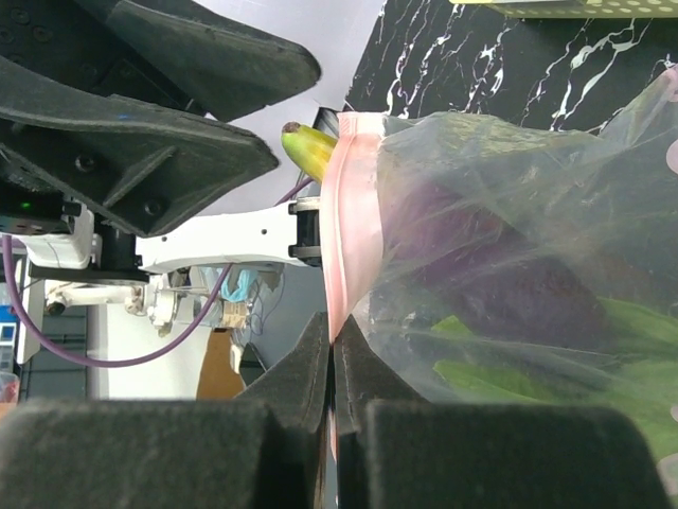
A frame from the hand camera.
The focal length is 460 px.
[request] How far away does the point at 6,109 sit from the point where this was shot? Roughly is fine. Say it as you would aloud.
[reply] Fifteen centimetres.
[request] Please report the distance between the lens and the point at 314,260. Roughly is fine. Say it as you would aloud.
[reply] Forty-nine centimetres.
[request] Relative to the camera, is the point at 231,86 farther off than the point at 263,364? Yes or no?
[reply] No.
[request] What's the depth to the point at 671,190? Roughly is fine. Say it as you would aloud.
[reply] Thirty centimetres.
